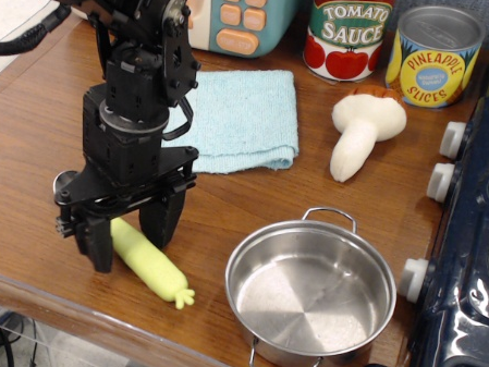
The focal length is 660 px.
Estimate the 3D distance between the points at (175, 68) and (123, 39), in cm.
4.3
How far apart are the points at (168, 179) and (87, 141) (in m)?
0.057
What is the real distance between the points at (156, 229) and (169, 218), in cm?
2.1
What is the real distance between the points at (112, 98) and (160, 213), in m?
0.101
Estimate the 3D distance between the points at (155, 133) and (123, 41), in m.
0.056
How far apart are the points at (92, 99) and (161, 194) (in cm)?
8.1
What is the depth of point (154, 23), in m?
0.314
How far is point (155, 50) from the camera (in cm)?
36.4
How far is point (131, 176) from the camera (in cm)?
39.2
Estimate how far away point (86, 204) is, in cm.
39.6
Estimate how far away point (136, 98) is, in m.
0.359
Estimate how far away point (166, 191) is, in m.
0.425
